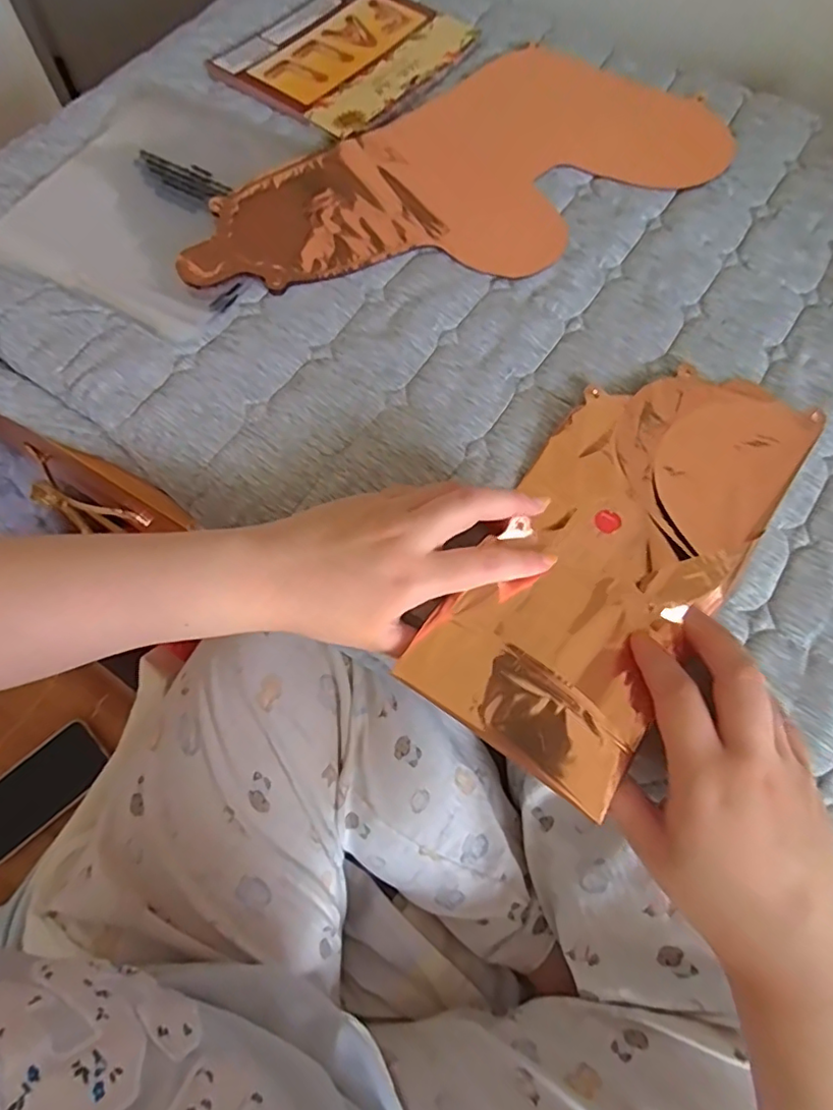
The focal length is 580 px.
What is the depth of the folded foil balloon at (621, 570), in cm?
34.5
